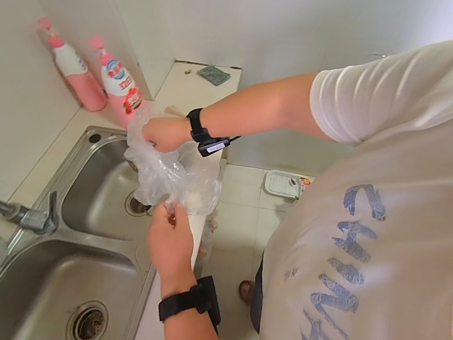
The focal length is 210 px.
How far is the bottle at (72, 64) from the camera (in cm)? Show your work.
Opposite edges: (40, 18), (101, 109)
True size: about 35.4 cm
Size in pixels = sqrt((101 - 40)^2 + (109 - 18)^2) = 110 px
Depth = focal length * true size / size in pixels = 210 * 35.4 / 110 = 67.6 cm
